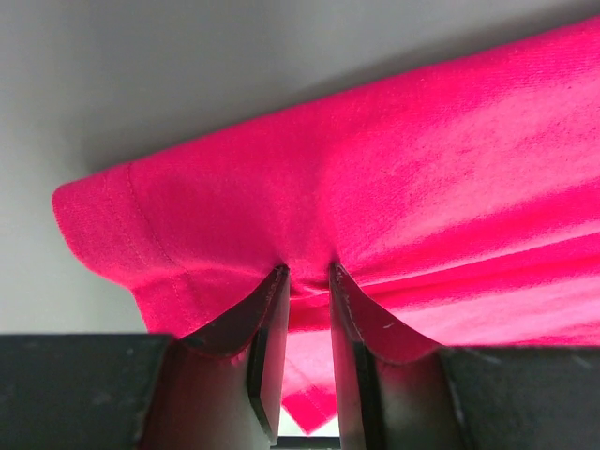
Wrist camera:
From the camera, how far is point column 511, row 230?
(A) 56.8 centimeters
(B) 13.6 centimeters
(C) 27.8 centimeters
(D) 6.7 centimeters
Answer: B
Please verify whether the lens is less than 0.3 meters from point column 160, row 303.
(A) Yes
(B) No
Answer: A
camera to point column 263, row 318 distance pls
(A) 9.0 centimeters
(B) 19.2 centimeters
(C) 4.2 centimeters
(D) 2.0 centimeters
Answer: A
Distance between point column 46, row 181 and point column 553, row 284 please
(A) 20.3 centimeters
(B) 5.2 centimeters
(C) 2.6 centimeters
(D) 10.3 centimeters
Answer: A
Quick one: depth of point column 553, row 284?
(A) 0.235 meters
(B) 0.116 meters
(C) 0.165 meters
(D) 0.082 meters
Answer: C
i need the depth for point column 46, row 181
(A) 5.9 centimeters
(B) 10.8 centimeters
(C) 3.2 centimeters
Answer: B
